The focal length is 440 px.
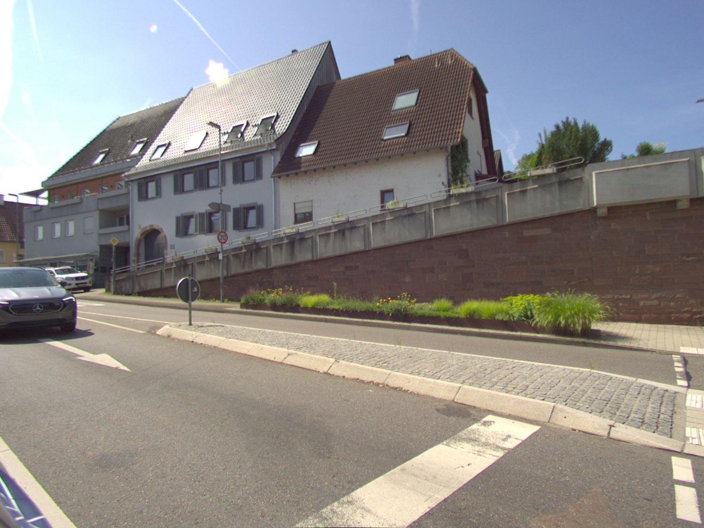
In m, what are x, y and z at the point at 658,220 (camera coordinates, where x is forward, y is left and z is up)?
(12.38, -8.58, 1.19)

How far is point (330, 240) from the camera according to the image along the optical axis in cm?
1788

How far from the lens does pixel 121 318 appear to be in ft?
43.8

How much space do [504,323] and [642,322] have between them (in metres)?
4.41

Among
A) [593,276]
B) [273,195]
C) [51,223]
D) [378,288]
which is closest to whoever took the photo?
[593,276]

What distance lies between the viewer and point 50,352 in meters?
7.82

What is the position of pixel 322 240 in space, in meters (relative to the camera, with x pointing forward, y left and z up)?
(18.06, 1.20, 0.94)

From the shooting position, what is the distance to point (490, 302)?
39.4 ft

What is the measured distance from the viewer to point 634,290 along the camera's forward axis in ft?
41.5

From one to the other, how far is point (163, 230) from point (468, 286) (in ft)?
73.6

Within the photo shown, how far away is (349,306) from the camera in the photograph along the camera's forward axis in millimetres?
14362

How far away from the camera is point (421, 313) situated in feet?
42.1

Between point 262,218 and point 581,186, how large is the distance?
675 inches

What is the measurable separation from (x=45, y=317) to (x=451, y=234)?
12102mm

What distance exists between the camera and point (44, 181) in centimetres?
3854

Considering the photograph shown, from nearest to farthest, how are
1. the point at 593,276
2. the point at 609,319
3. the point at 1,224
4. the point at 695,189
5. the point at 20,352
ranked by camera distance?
the point at 20,352
the point at 609,319
the point at 695,189
the point at 593,276
the point at 1,224

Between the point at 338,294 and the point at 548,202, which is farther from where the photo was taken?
the point at 338,294

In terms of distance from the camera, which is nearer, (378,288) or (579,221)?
(579,221)

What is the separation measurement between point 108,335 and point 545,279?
12286 mm

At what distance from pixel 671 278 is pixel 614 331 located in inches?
110

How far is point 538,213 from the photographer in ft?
45.4

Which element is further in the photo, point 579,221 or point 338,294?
point 338,294

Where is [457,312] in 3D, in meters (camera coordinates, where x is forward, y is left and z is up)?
(12.51, -3.00, -1.33)
